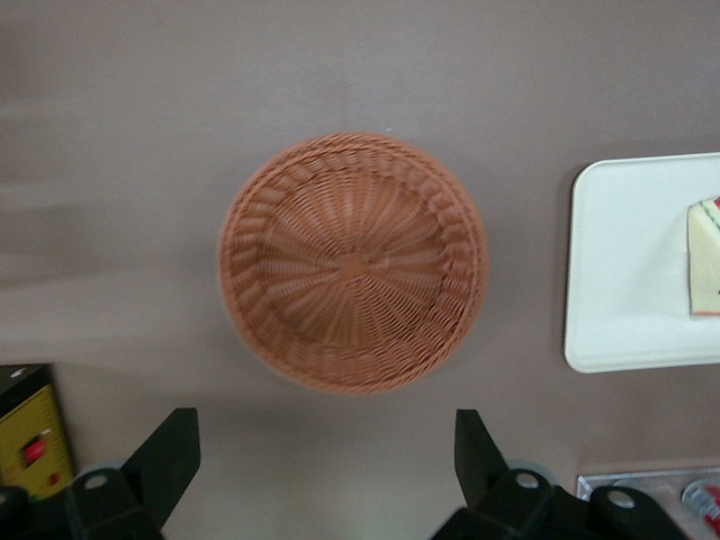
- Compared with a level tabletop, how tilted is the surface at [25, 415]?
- 88 degrees
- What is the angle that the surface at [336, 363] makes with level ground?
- 54 degrees
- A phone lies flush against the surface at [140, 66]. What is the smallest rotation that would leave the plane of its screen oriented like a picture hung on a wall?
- 90 degrees
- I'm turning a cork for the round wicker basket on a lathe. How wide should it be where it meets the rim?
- 10.7 inches
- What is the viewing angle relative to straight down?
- 14 degrees
